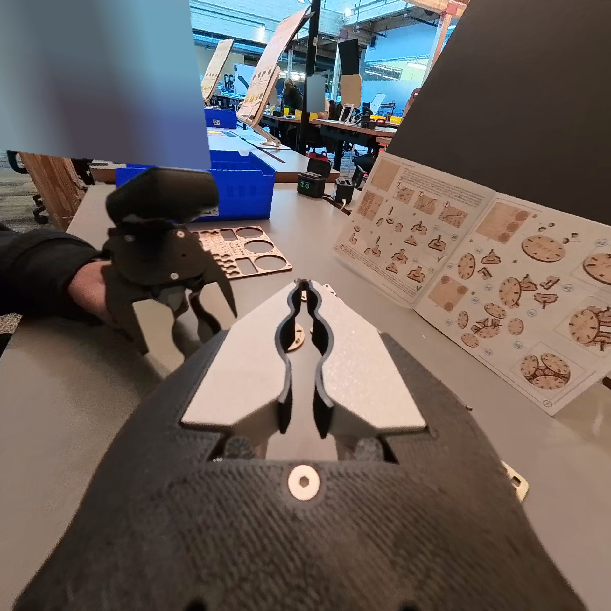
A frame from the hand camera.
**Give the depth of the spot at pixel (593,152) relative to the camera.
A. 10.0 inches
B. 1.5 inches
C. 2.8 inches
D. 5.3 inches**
A

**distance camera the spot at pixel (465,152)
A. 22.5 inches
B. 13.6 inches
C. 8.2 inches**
B

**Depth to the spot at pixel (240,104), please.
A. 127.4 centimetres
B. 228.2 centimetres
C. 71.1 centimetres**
A

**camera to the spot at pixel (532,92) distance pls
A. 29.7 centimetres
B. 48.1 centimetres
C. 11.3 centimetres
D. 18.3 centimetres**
A

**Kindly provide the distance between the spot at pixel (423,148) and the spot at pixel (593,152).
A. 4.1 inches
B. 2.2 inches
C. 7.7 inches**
C

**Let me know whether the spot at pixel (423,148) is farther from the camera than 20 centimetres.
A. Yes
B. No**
A

